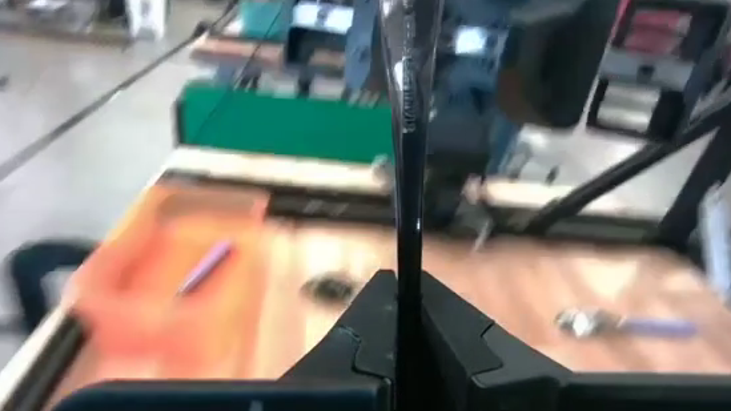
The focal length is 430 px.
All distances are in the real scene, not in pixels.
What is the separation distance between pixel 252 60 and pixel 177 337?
1.314 meters

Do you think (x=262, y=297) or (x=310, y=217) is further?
(x=310, y=217)

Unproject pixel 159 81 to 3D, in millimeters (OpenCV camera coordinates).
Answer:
(-1869, -1120, 3897)

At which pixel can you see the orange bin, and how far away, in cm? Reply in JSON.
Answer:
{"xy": [153, 273], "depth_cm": 44.0}

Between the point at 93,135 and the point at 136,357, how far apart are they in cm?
292.0

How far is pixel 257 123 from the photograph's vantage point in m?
1.495

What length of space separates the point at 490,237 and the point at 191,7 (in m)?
5.799

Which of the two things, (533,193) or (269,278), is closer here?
(269,278)

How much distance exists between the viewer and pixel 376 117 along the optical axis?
4.795ft

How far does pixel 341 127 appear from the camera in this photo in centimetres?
147.5

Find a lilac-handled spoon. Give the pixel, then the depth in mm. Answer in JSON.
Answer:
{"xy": [207, 262], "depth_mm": 452}

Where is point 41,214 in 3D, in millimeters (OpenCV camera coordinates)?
(-1480, 43, 1941)

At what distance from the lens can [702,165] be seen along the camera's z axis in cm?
58.8

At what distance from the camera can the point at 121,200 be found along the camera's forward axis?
6.993ft

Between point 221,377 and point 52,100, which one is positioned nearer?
point 221,377

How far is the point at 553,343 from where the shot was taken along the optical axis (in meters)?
0.443

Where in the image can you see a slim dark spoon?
(402, 173)

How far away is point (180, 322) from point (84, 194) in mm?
2204

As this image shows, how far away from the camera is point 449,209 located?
590mm

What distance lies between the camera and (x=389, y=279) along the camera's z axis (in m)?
0.099
